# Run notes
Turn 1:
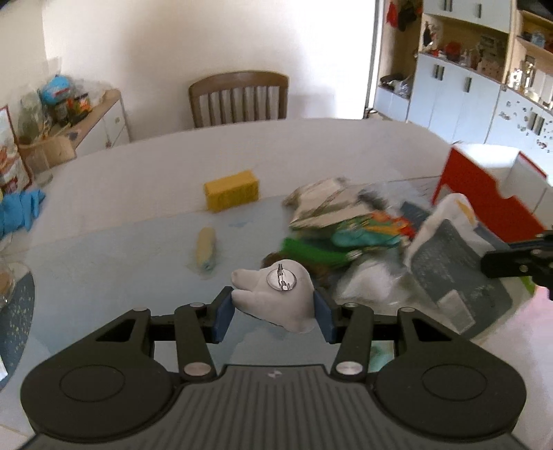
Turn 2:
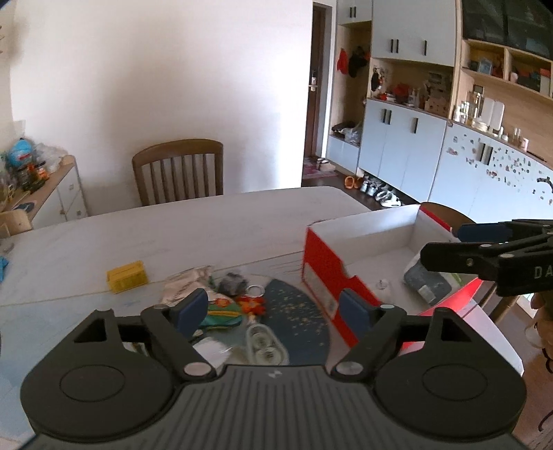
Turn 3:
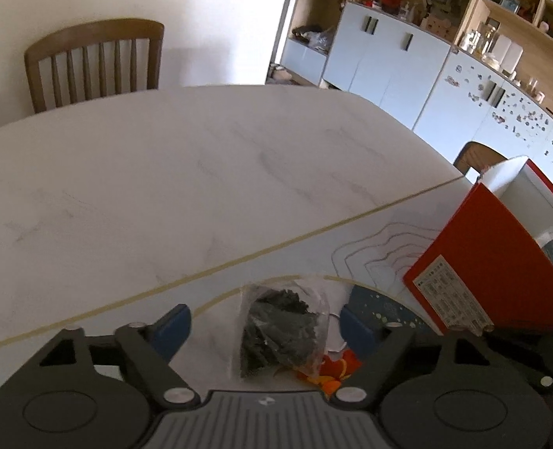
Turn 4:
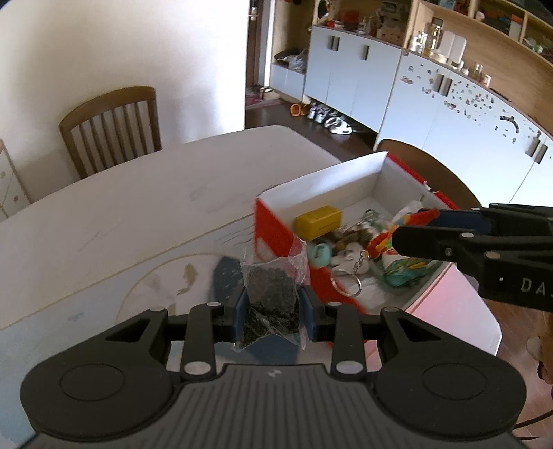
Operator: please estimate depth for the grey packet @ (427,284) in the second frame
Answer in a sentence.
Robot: The image puts the grey packet @ (427,284) in the second frame at a depth of 38.7 cm.
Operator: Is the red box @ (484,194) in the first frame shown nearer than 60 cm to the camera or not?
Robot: Yes.
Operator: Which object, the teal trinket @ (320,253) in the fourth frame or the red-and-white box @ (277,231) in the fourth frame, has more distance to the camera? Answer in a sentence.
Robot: Out of the teal trinket @ (320,253) in the fourth frame and the red-and-white box @ (277,231) in the fourth frame, the one further from the camera is the teal trinket.
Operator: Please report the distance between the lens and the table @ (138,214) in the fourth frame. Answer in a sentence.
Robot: The depth of the table @ (138,214) in the fourth frame is 42.3 cm.
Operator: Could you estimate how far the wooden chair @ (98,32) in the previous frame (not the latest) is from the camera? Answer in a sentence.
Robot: Looking through the camera, the wooden chair @ (98,32) in the previous frame (not the latest) is about 61.6 cm away.
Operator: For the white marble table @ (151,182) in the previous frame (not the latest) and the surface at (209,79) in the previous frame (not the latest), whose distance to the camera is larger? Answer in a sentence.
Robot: Of the white marble table @ (151,182) in the previous frame (not the latest) and the surface at (209,79) in the previous frame (not the latest), the one farther from the camera is the surface at (209,79) in the previous frame (not the latest).
